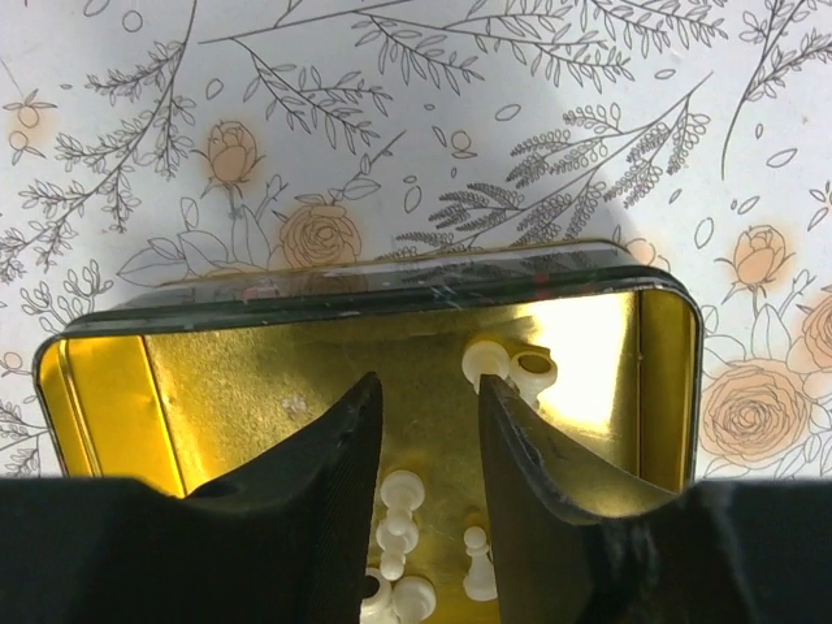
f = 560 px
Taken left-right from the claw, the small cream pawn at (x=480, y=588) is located 1.8 cm right.
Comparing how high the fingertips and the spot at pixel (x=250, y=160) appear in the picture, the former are lower.
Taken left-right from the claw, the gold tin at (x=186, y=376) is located 8.7 cm left.
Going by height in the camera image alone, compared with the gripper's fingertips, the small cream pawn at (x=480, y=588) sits lower.
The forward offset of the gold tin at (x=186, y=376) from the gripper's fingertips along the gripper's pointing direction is 3.0 cm.
